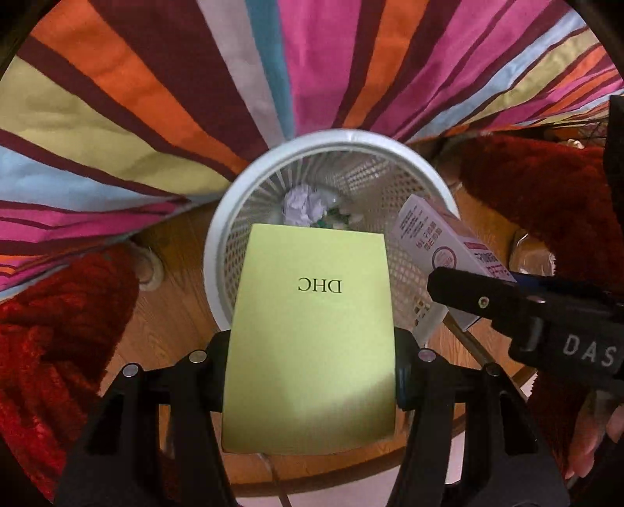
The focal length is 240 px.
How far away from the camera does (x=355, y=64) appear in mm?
79

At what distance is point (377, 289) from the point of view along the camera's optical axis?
8.4cm

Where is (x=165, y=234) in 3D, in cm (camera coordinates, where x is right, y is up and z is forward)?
(-27.9, 3.6, 39.8)

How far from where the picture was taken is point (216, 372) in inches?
2.79

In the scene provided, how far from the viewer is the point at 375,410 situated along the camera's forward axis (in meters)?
0.061

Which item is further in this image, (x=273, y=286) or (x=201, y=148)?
(x=201, y=148)

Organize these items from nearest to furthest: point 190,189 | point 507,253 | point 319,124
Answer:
point 319,124 < point 190,189 < point 507,253

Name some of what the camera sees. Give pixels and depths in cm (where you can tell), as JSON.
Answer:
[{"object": "round white mesh wastebasket", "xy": [218, 250]}, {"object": "wood-grain floor", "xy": [176, 296], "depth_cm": 42.3}]

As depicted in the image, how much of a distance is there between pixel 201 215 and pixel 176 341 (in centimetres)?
28.0

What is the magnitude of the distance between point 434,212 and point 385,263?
0.064 metres

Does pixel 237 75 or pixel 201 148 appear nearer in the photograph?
pixel 237 75

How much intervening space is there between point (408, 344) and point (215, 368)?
0.234 ft

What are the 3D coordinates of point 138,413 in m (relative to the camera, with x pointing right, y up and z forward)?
(-0.050, -0.046, 0.044)

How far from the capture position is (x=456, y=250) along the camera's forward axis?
0.111 m

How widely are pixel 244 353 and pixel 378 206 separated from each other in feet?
1.005

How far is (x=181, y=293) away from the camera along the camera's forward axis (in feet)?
1.389

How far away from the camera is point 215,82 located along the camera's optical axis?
0.067 metres

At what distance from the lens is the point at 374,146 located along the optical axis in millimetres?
178
